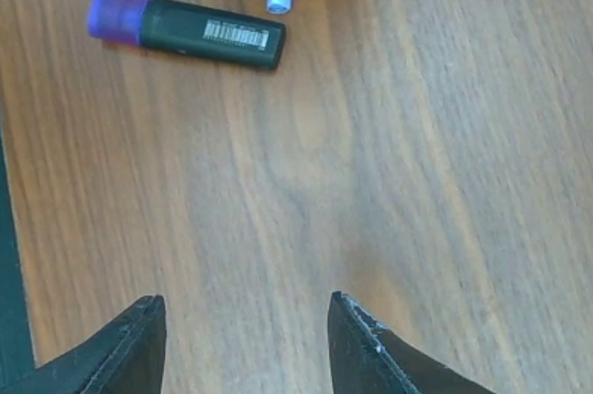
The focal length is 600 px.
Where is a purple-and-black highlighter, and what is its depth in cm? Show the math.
Position in the image: (158, 23)
Opposite edges: (181, 54), (190, 5)
Size in pixels = sqrt((190 - 181)^2 + (54 - 5)^2) = 50 px
Actual size: about 2.5 cm
Distance = focal length * actual size / size in pixels = 600 * 2.5 / 50 = 30.0 cm
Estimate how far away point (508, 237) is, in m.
0.271
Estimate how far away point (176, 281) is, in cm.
30.8
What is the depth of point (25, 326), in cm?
33.0
